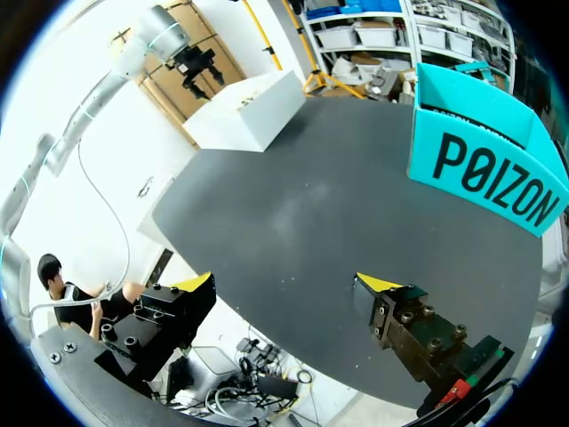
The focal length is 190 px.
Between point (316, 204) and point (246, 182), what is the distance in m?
0.204

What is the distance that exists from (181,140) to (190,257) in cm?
129.7

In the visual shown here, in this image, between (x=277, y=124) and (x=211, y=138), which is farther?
(x=211, y=138)

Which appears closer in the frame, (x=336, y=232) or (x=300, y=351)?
(x=300, y=351)

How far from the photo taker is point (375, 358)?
7.12 inches

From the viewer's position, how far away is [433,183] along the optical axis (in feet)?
0.882

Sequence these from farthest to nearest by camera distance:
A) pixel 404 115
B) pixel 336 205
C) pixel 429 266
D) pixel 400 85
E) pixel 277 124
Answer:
1. pixel 400 85
2. pixel 277 124
3. pixel 404 115
4. pixel 336 205
5. pixel 429 266

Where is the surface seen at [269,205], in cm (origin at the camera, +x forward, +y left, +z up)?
(39.8, 3.5, 1.2)

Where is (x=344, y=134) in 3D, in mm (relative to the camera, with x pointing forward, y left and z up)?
(437, -149, 196)

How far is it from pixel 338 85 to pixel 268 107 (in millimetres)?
2238

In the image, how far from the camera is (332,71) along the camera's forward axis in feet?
6.564

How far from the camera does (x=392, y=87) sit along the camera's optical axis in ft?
3.948

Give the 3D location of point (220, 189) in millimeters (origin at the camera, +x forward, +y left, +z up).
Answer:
(500, 182, 63)

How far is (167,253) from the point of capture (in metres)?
1.519

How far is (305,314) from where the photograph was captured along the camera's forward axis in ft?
0.846

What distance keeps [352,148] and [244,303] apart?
39.9 cm

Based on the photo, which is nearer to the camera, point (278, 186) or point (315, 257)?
point (315, 257)

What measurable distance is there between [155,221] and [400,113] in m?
0.893

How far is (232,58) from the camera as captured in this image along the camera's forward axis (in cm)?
124.2

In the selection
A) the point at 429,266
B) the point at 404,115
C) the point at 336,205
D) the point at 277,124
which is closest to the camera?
the point at 429,266

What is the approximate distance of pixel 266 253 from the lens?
1.122 ft

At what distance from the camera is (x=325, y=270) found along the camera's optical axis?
285 mm

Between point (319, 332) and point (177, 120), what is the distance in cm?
150.3
